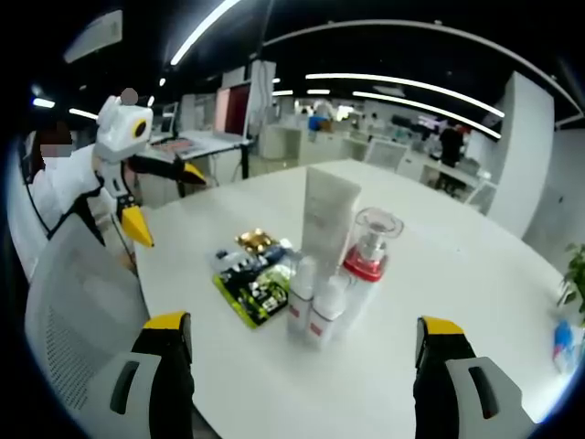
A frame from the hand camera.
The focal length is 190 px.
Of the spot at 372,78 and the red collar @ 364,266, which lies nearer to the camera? the red collar @ 364,266
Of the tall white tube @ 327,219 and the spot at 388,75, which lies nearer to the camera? the tall white tube @ 327,219
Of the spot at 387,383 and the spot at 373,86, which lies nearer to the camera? the spot at 387,383
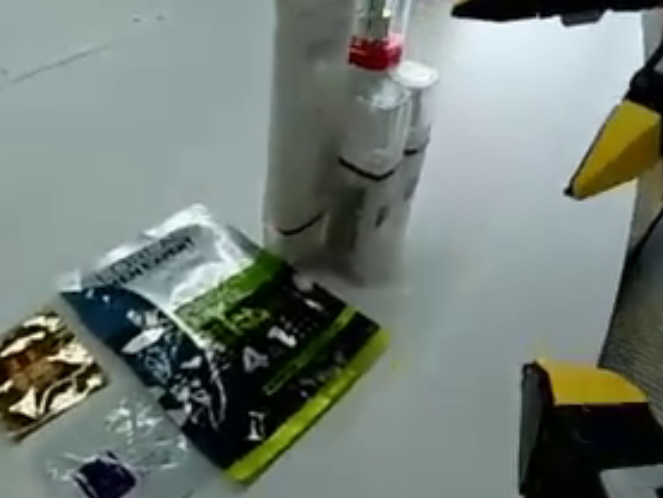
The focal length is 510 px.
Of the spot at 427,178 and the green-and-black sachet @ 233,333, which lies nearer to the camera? the green-and-black sachet @ 233,333
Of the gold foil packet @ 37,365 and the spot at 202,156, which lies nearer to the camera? the gold foil packet @ 37,365
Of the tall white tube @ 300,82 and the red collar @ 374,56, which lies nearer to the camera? the tall white tube
